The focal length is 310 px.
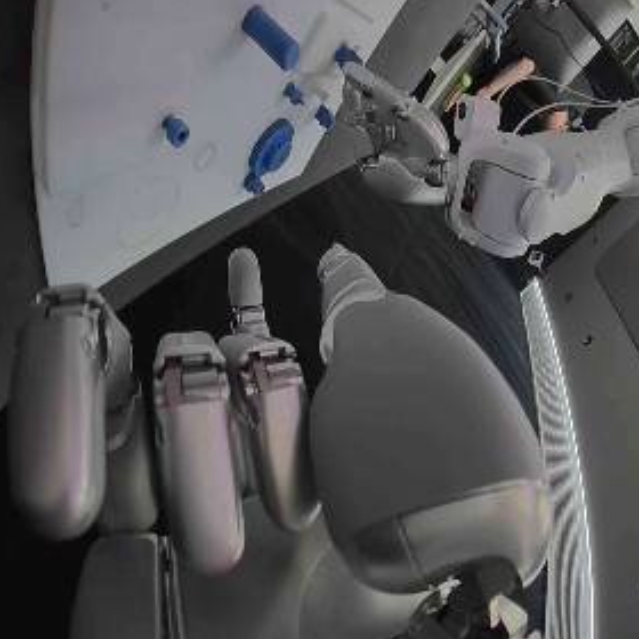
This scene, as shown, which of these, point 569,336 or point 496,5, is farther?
point 569,336

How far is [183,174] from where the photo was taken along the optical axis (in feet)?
0.76

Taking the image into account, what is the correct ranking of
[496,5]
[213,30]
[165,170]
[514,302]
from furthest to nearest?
[514,302]
[496,5]
[165,170]
[213,30]

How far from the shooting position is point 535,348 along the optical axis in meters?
2.08

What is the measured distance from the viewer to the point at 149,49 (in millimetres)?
113

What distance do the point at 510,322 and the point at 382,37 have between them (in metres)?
2.38

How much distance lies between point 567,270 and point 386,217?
1.95 m

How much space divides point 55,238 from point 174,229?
0.13 metres

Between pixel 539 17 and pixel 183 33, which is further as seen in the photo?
pixel 539 17

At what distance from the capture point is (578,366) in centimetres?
158.8

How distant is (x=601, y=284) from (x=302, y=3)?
8.542 feet

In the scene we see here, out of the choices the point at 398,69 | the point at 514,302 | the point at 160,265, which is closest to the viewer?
the point at 160,265

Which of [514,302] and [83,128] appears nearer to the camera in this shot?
[83,128]

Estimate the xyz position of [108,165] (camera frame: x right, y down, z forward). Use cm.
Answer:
(-11.9, -6.8, 14.0)

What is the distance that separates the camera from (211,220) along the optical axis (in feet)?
1.12

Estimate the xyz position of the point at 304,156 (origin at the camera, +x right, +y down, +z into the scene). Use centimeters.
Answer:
(-2.3, -19.5, 43.3)

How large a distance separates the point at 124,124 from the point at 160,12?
0.05 meters

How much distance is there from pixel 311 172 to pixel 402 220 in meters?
1.27

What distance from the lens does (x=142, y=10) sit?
0.10m

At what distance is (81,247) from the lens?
0.18m

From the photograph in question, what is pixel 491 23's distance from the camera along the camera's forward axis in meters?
1.08

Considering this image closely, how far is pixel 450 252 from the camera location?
1.97 m

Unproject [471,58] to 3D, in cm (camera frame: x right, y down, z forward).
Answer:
(88.3, -121.8, 140.3)
